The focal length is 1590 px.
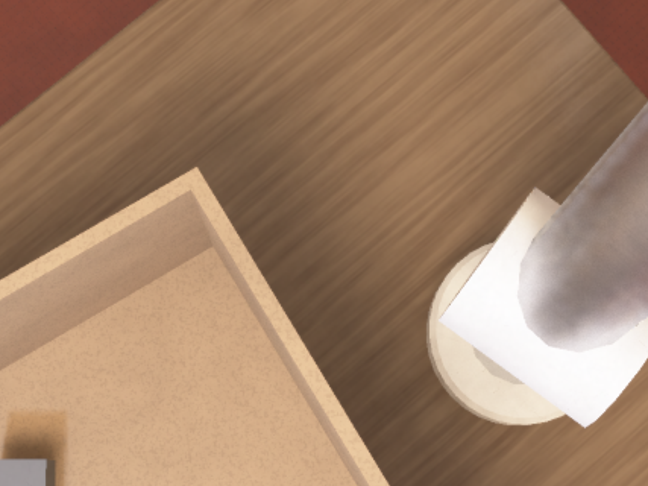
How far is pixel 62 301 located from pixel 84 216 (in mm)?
135

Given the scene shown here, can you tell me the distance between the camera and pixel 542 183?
1.091m

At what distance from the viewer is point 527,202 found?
86.3 cm

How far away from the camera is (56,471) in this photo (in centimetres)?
105.6

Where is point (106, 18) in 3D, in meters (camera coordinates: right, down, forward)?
(-0.233, -0.241, 1.737)

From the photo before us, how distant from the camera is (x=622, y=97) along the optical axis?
1101 mm

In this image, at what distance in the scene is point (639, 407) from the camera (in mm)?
1070

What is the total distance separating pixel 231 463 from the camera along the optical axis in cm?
105.8

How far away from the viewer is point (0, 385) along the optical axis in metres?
1.063

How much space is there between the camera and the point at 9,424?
3.477 ft

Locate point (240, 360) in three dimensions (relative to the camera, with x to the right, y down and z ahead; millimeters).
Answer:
(-56, 79, 1068)

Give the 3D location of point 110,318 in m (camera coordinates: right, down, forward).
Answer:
(-0.143, 0.050, 1.071)

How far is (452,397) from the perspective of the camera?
105.9 cm
